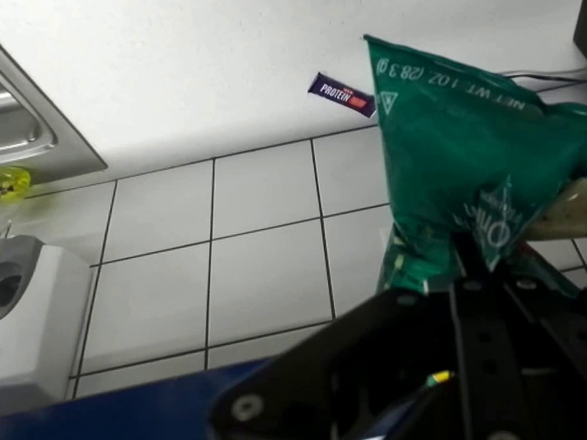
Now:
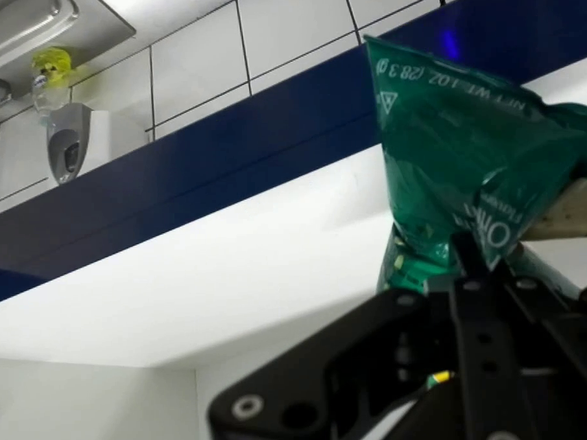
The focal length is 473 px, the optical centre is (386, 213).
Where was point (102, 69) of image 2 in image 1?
[58, 191]
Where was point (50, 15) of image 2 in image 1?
[25, 140]
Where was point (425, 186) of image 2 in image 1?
moved
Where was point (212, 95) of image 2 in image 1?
[171, 245]
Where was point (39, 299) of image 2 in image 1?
out of view
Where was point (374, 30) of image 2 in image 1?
[338, 220]
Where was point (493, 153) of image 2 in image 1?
moved
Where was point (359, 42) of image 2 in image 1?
[322, 227]
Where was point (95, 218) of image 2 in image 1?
out of view
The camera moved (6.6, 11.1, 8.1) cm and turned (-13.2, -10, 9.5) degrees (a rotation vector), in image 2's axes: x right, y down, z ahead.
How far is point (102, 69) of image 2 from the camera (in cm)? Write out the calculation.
In image 1: (58, 191)
Lens distortion: small
With the camera's turn undone = (58, 191) rotated by (13.2, 10, -9.5) degrees = (154, 132)
Shift in y = 132 - 69 = 63 px
Pixels from centre = 132 - 213 = -81 px
Depth = (focal length * move down - pixels from centre * move ahead) / shift = (473 * 11.1 - (-81) * 8.1) / 63 = (5250.3 - (-656.1)) / 63 = 5906.4 / 63 = 93.8 cm
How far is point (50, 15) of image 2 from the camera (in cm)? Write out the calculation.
In image 1: (25, 140)
Lens distortion: small
With the camera's turn undone = (25, 140) rotated by (13.2, 10, -9.5) degrees = (113, 90)
Shift in y = 90 - 15 = 75 px
Pixels from centre = 90 - 213 = -123 px
Depth = (focal length * move down - pixels from centre * move ahead) / shift = (473 * 11.1 - (-123) * 8.1) / 75 = (5250.3 - (-996.3)) / 75 = 6246.6 / 75 = 83.3 cm
